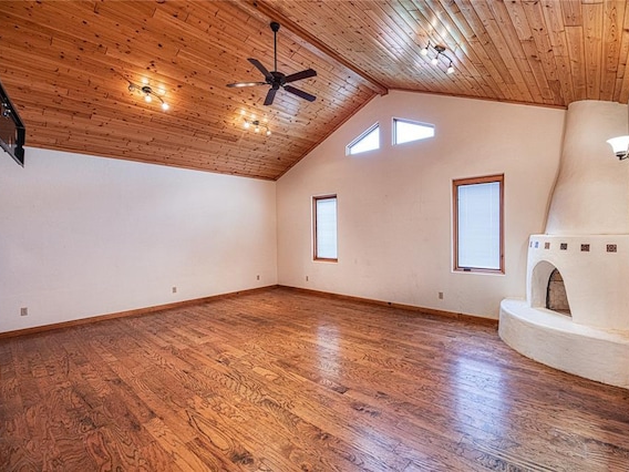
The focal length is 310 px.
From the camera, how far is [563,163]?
3.96m

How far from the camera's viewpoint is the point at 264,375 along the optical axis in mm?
3182

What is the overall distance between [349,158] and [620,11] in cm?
467

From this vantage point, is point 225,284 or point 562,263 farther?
point 225,284

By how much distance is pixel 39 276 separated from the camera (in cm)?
492

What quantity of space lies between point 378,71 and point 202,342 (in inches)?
185

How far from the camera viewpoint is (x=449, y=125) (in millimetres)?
5086

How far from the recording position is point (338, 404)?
257 cm

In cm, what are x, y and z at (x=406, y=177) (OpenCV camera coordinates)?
(168, -105, 565)

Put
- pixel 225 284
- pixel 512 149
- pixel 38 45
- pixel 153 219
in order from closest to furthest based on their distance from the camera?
1. pixel 38 45
2. pixel 512 149
3. pixel 153 219
4. pixel 225 284

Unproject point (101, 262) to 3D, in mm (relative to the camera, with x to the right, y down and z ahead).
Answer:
(-3613, 442, 5466)

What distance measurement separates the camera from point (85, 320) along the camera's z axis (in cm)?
531

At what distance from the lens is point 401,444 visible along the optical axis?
6.76ft

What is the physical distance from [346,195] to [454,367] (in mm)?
4161

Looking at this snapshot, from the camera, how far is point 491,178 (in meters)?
4.74

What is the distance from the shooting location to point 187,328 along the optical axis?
4859mm

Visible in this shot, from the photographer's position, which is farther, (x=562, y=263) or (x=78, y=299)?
(x=78, y=299)

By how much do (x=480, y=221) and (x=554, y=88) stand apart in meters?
2.01

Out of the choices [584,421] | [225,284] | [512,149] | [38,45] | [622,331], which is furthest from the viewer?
[225,284]

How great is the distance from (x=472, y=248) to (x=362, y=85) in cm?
339

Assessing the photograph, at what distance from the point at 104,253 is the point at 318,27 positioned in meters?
4.90

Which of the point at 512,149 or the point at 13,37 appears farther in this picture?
the point at 512,149

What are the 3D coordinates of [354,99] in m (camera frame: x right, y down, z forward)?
(0.78, -2.61, 5.97)
